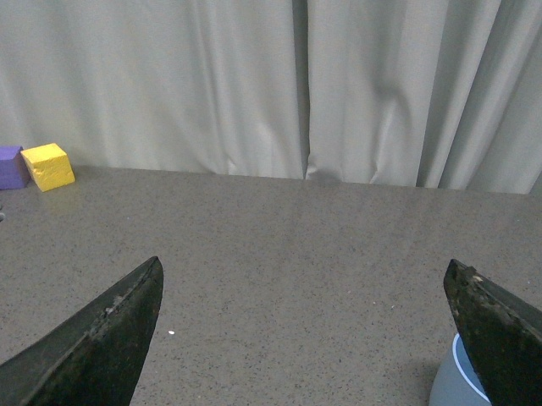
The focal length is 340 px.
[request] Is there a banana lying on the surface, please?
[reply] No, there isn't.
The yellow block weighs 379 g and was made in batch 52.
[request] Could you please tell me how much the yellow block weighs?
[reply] 379 g
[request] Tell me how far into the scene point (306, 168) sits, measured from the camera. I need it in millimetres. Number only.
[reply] 684
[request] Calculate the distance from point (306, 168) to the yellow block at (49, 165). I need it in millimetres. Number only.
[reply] 472
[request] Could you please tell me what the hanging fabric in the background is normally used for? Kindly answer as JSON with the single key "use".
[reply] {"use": "covering a window or screening off an area"}
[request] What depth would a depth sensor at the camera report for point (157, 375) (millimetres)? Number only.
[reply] 336
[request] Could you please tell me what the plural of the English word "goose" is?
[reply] Geese
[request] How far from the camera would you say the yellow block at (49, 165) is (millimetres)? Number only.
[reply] 593
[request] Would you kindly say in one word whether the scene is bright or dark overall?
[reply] Bright
